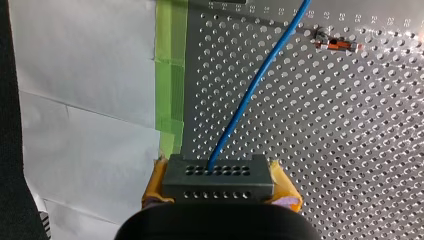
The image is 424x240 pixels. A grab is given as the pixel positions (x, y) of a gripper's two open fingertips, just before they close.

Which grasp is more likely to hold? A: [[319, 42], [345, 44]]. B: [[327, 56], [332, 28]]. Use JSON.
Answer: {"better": "B", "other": "finger_hits_object"}

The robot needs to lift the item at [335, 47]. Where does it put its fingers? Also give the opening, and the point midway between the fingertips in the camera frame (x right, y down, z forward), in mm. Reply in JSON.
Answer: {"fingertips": [[335, 58], [340, 27]], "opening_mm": 35, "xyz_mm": [146, -100, 355]}

